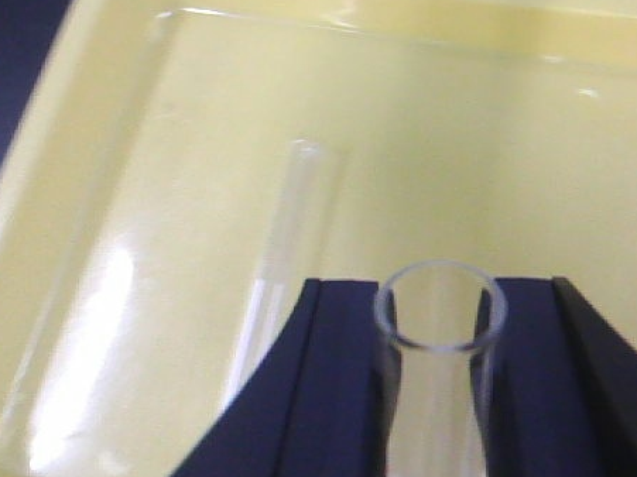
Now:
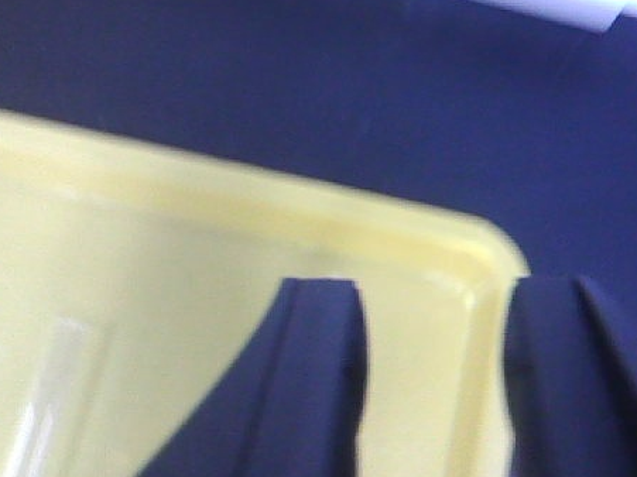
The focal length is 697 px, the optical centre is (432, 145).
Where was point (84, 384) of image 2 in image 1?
[325, 210]
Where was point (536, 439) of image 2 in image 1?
on the gripper
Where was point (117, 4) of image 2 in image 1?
out of view
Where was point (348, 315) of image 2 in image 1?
on the gripper
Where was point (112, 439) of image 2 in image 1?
[357, 265]
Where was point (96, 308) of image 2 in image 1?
[330, 133]
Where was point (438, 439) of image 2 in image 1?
out of view
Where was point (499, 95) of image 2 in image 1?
out of view
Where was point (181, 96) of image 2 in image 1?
out of view
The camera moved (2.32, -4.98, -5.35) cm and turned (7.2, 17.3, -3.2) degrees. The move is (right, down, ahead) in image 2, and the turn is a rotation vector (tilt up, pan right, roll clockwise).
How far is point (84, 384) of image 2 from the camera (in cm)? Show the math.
Same point in image 1: (325, 210)
Lens distortion: small
Without the rotation = (325, 210) rotated by (-7.2, -17.3, 3.2) degrees = (80, 299)
Parallax in y = 299 - 384 = -85 px
Pixels from centre = 299 - 145 = 154 px
Depth = (focal length * move down - pixels from centre * move ahead) / parallax = (697 * (-4.98) - 154 * (-5.35)) / (-85) = (-3471.06 - (-823.9)) / (-85) = -2647.16 / (-85) = 31.1 cm
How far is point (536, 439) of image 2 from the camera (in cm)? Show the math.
Same point in image 1: it moves with the camera, so can't triangulate
Depth: about 8.1 cm
